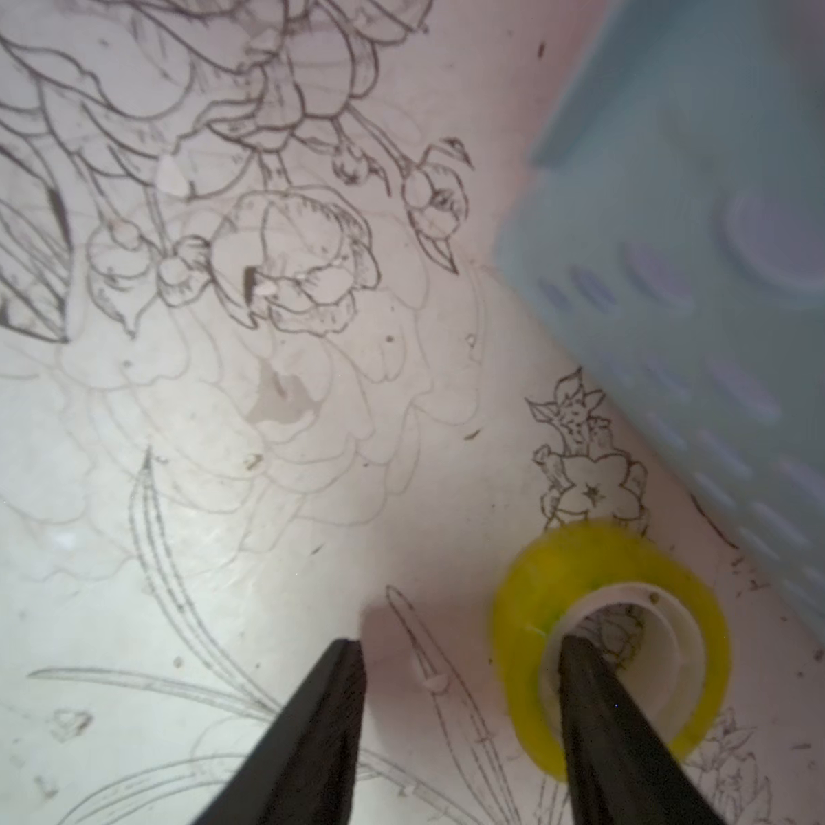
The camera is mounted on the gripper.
**Up or down in the image to point at the yellow tape roll at (x=588, y=565)?**
Up.

**To center the gripper on the yellow tape roll at (x=588, y=565), go left or right?**
Right.

